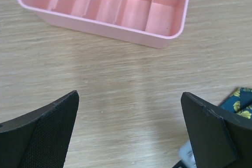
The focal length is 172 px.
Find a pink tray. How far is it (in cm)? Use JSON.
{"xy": [104, 26], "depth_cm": 31.3}
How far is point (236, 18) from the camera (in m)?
0.400
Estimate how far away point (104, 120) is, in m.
0.351
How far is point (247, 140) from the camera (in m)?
0.067
